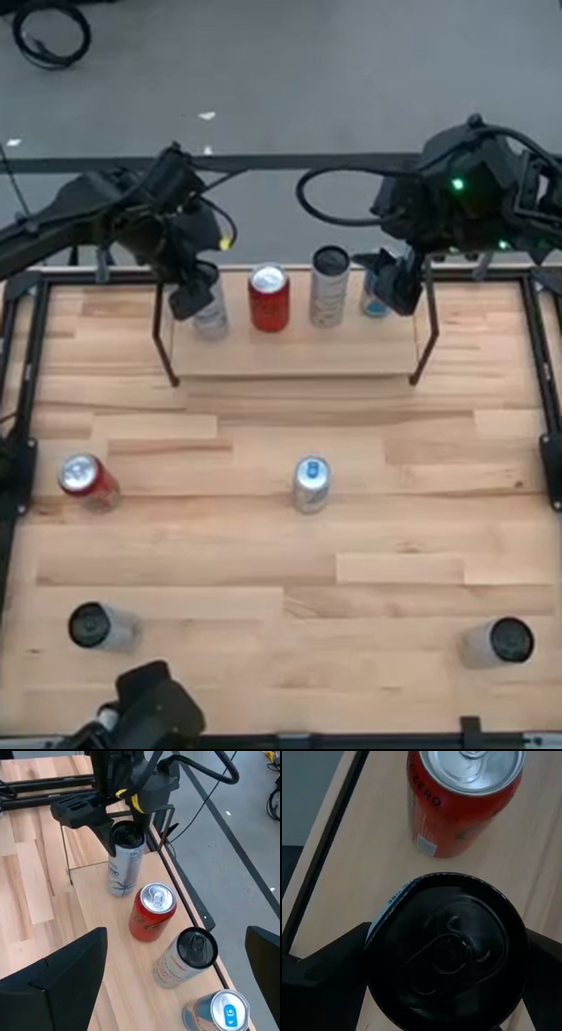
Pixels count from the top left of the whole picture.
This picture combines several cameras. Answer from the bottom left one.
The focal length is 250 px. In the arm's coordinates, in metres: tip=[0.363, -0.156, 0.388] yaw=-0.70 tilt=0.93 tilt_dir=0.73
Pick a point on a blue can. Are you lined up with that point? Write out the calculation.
Blue can: at (221, 1011)
Where the gripper would land if lowered straight down: (121, 1017)
Gap right in the picture ≈ 0.113 m
Gap up in the picture ≈ -0.004 m
Picture right, in the arm's axes = (cos(yaw), sin(yaw)) = (cos(-0.70), sin(-0.70)) = (0.765, -0.644)
Picture up, in the arm's axes = (-sin(yaw), cos(yaw)) = (0.644, 0.765)
Move = gap right × picture right + gap up × picture up = 0.113 × (0.765, -0.644) + (-0.004) × (0.644, 0.765) = (0.084, -0.076) m
New position = tip + move = (0.363, -0.156) + (0.084, -0.076) = (0.447, -0.232) m
Distance to move = √(0.084² + (-0.076)²) = 0.113 m
Lined up (within 0.02 m)? 0.113 ≥ 0.02, so no
